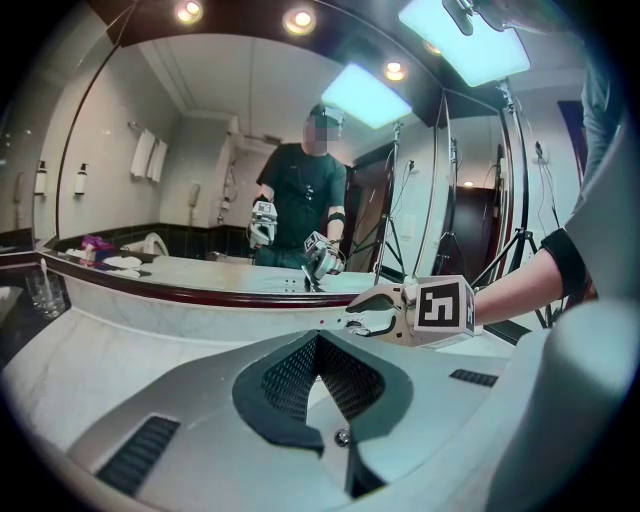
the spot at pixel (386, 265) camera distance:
44 inches
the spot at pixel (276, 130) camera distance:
60 inches
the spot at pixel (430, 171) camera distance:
32 inches
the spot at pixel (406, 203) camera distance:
38 inches
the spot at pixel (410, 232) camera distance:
37 inches
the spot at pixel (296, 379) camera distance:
3 inches
